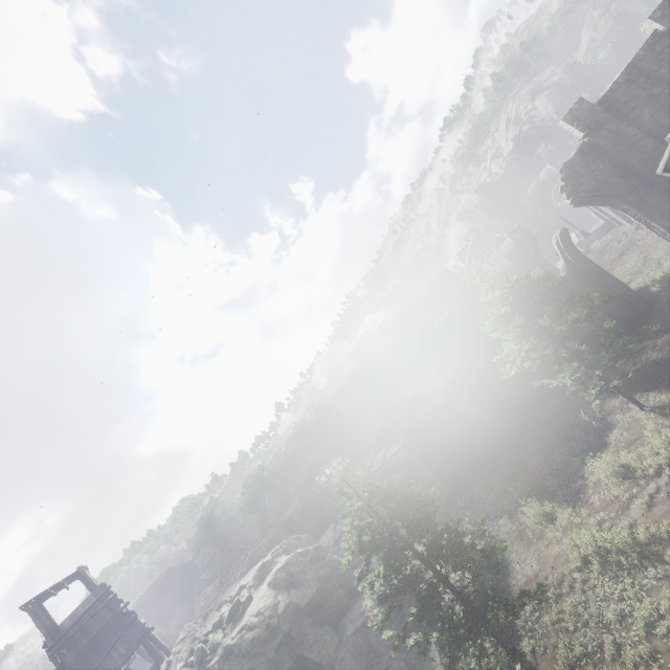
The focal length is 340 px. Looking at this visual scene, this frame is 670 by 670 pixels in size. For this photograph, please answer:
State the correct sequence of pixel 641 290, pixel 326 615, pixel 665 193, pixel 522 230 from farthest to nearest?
pixel 522 230
pixel 641 290
pixel 665 193
pixel 326 615

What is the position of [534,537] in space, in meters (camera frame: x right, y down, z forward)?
(8.43, 8.56, 14.16)

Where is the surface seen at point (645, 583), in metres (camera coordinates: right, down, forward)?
(8.86, 7.10, 9.56)

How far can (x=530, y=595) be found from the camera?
29.6ft

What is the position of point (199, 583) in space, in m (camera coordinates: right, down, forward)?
(-16.87, 30.94, 41.69)

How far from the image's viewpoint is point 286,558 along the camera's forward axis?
54.6ft

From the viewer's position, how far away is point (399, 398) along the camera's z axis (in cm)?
2430

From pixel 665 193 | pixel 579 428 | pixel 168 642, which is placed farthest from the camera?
pixel 168 642

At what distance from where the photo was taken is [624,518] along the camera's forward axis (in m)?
11.4

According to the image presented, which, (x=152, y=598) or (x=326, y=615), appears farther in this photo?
(x=152, y=598)

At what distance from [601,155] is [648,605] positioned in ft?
70.5

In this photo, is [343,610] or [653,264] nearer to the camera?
[343,610]

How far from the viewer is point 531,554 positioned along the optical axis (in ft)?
44.5

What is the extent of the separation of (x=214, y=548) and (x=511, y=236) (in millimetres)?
73057

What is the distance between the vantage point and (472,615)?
8.66 meters

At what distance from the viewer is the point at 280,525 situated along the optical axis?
37.3m

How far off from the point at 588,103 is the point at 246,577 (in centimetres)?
3702

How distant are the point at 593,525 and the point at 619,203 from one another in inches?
697

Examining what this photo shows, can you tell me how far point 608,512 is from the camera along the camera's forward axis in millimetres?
12227

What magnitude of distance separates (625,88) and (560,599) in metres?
24.7

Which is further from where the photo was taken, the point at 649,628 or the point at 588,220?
the point at 588,220

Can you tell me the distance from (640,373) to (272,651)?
67.9 ft

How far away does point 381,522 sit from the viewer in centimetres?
997
